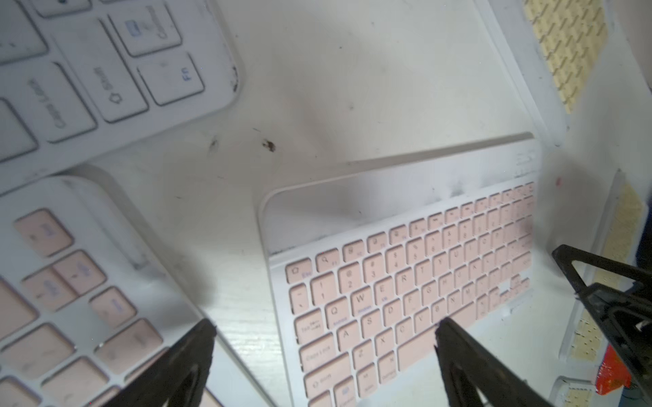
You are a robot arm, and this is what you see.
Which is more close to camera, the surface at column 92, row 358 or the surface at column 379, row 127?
The nearer one is the surface at column 92, row 358.

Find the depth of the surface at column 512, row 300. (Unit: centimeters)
Its depth is about 22.0 centimetres.

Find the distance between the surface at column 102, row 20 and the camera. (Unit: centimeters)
About 7.8 centimetres from the camera.

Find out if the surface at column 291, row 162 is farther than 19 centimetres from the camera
no

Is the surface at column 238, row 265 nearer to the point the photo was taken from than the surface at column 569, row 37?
yes

